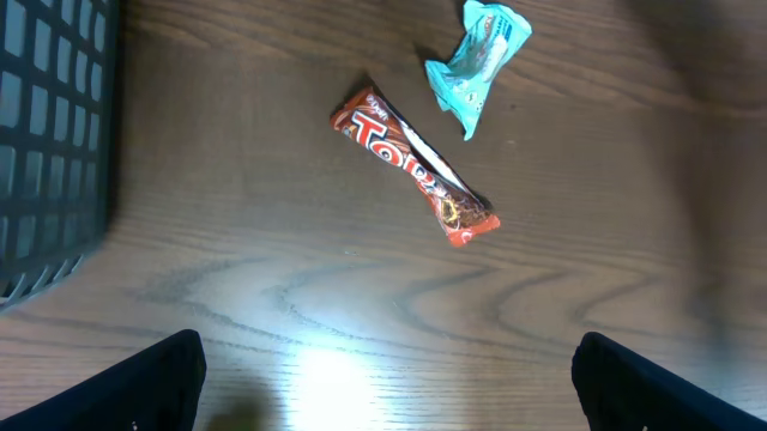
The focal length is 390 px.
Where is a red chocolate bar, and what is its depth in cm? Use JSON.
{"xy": [366, 120], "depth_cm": 32.5}
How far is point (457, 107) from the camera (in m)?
0.338
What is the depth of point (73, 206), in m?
0.263
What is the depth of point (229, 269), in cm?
34.7
